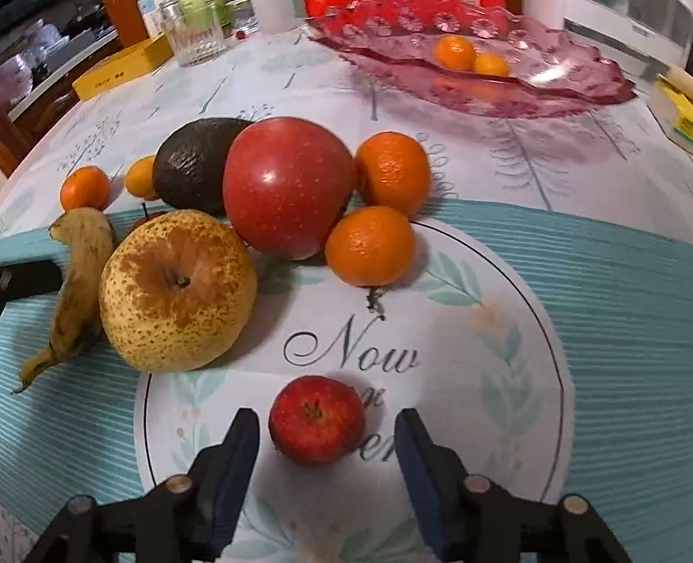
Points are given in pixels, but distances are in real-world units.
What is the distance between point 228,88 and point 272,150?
0.259 meters

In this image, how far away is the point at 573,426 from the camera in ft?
0.391

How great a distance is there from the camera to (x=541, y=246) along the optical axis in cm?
17.2

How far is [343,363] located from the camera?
0.475ft

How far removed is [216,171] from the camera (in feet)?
0.556

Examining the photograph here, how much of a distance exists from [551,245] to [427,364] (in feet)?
0.341

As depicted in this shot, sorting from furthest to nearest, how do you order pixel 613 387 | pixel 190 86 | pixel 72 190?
pixel 190 86 → pixel 72 190 → pixel 613 387

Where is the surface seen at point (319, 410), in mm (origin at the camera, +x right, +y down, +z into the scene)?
(-8, 42, 108)

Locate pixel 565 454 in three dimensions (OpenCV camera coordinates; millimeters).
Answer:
(94, 69, 113)

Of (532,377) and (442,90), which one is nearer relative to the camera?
(532,377)

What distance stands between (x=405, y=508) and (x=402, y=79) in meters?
0.225

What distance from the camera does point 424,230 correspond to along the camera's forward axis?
182mm

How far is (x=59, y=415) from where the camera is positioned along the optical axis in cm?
13.6

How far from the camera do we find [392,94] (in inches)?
10.77

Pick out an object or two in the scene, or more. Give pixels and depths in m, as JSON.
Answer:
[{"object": "small apple", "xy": [317, 418], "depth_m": 0.107}, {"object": "pink bowl", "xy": [554, 88], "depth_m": 0.146}]

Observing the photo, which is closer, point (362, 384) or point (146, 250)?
point (146, 250)

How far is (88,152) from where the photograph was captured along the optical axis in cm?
29.7

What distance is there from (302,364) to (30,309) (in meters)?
0.220
